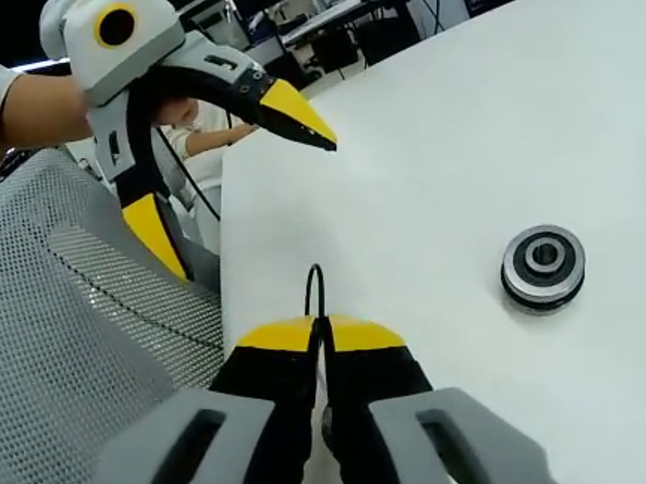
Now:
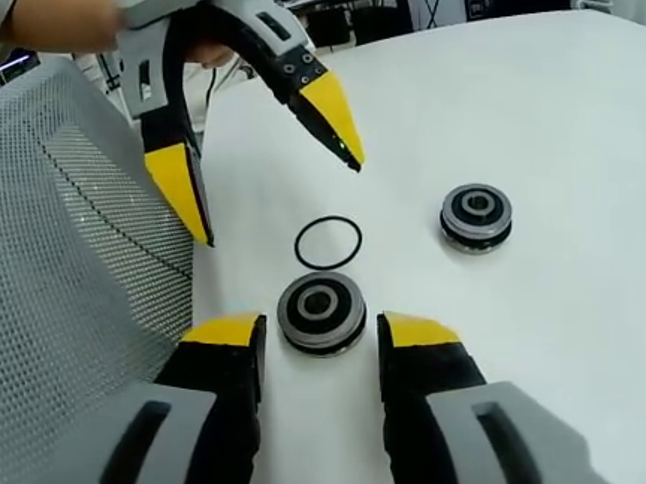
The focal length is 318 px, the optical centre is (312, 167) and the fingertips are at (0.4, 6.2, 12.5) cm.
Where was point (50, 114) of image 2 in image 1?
[45, 211]
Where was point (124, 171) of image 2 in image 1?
[137, 260]
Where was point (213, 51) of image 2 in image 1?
[178, 108]
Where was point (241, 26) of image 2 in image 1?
[192, 72]
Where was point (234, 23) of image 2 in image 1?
[186, 73]
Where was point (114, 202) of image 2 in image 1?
[140, 295]
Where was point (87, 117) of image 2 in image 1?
[83, 207]
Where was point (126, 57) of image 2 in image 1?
[98, 133]
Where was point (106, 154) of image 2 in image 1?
[113, 245]
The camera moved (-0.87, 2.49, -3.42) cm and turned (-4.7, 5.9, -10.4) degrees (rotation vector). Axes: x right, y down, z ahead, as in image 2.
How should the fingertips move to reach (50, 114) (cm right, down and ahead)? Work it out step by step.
Same point in image 1: (45, 211)
Lens distortion: too large to triangulate
Estimated depth ~ 18.0 cm
Right of the camera ~ -20.2 cm
Down from the camera ~ -4.1 cm
From the fingertips = (right, down, depth) - fingertips = (-20.2, -4.1, 18.0) - (0.4, 6.2, 12.5) = (-20.6, -10.3, 5.5) cm
Is that point where the fingertips would close? no
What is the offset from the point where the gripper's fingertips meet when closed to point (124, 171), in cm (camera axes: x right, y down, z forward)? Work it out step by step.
Same point in image 1: (137, 260)
Lens distortion: too large to triangulate
Estimated depth ~ 23.9 cm
Right of the camera ~ -16.1 cm
Down from the camera ~ 0.3 cm
From the fingertips = (right, down, depth) - fingertips = (-16.1, 0.3, 23.9) - (0.4, 6.2, 12.5) = (-16.5, -5.9, 11.4) cm
Is that point where the fingertips would close? no
